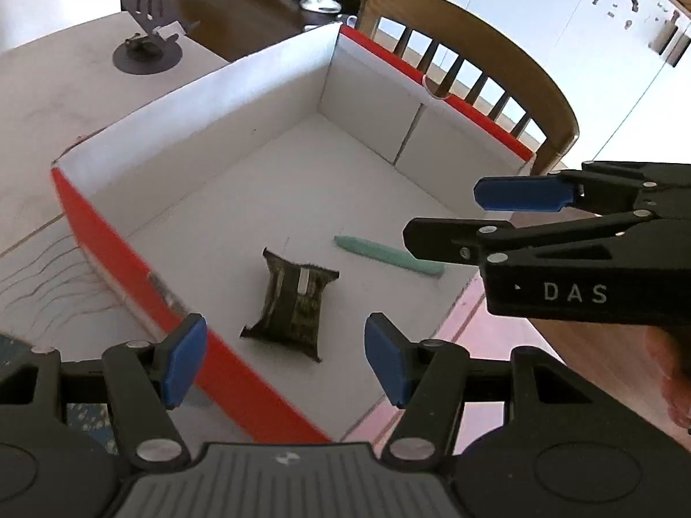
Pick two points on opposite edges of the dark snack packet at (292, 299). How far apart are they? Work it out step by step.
Physical span: about 5.6 cm
Opposite edges: (281, 344), (302, 265)
Span in the image = sqrt((302 - 281)^2 + (344 - 265)^2) = 82 px
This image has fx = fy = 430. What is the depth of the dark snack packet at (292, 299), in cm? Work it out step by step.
Depth = focal length * physical span / span in the image = 430 * 5.6 / 82 = 29.4 cm
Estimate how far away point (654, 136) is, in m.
1.226
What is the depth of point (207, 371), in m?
0.226
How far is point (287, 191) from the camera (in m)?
0.372
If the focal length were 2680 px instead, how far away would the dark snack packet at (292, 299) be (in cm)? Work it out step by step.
Depth = focal length * physical span / span in the image = 2680 * 5.6 / 82 = 183.0 cm
